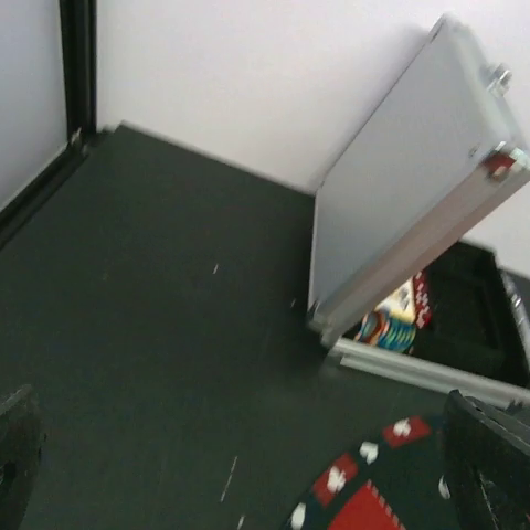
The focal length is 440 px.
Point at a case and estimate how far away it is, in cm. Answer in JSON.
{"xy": [441, 154], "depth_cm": 27.9}
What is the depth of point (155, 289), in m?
0.407
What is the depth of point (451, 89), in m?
0.301
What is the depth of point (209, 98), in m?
0.511
